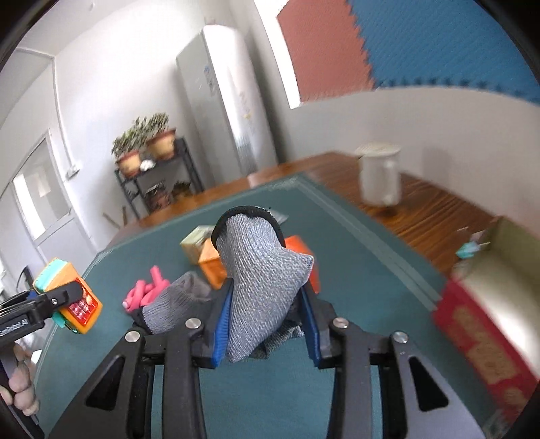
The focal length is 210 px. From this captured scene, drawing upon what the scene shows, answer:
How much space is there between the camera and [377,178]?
0.320 metres

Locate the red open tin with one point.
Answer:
[486,334]

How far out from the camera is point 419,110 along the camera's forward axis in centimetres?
31.1

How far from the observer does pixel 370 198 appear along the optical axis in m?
0.354

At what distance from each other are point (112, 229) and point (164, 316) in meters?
2.198

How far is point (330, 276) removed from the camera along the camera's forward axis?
0.242m

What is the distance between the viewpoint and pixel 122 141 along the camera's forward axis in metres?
1.219

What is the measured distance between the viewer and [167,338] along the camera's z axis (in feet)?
0.211

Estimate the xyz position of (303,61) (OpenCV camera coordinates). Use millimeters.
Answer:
(176, -784, 719)

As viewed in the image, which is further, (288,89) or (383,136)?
(288,89)

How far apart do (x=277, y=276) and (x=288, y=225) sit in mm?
276

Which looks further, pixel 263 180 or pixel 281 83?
pixel 281 83

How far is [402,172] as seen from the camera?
0.452 meters

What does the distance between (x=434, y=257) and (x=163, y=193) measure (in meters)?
1.700

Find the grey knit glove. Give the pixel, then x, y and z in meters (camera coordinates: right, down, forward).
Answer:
[263,270], at (-0.001, 0.021, 0.106)

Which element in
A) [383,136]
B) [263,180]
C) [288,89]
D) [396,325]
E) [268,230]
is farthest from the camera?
[288,89]

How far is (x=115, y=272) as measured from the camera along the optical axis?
16.26 inches

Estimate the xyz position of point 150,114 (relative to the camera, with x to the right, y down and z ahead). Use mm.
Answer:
(-1029, -1027, 1428)

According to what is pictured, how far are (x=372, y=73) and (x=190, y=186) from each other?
1.521 m
